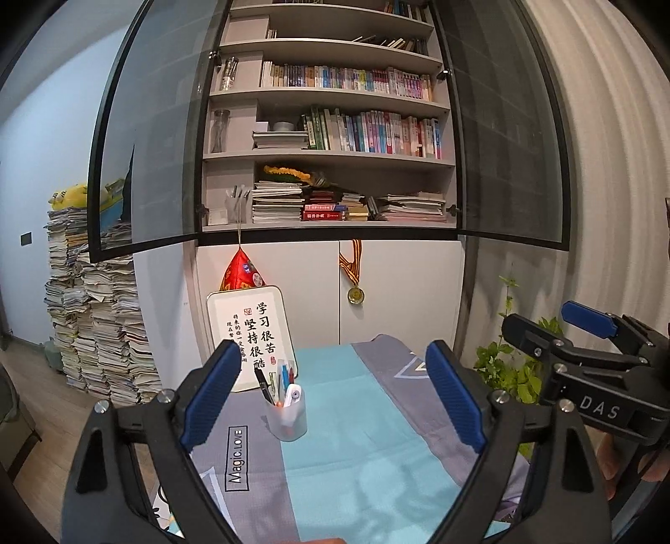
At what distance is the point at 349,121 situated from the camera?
0.973 m

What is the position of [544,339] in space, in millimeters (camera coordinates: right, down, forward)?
(112, 36, 102)

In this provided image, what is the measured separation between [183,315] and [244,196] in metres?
0.491

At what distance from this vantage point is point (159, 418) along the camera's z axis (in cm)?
5.7

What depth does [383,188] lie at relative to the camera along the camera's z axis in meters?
1.144

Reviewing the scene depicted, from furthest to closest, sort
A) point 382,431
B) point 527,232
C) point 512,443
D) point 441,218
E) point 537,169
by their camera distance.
point 441,218 → point 527,232 → point 537,169 → point 382,431 → point 512,443

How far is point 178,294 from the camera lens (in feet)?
2.542

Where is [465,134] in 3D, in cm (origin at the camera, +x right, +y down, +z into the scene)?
(54.2, -58.8, 87.1)

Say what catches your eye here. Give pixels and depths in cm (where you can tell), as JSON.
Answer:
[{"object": "open glass-door bookshelf", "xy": [331, 138]}, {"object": "white correction tape", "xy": [293, 394], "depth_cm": 41.0}, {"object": "translucent pen cup", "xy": [289, 419], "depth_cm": 38.6}, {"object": "framed calligraphy board", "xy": [251, 339], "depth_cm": 57.9}]

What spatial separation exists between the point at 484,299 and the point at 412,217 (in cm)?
48.6

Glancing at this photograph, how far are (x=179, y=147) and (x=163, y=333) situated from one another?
0.667 meters

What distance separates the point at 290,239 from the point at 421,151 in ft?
2.356

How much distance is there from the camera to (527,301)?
0.729 m

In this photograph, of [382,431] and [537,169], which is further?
[537,169]

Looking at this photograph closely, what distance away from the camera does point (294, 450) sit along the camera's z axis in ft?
1.224

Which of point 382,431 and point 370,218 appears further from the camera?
point 370,218

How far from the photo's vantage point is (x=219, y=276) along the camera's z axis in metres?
0.849

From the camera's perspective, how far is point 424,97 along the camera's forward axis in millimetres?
979
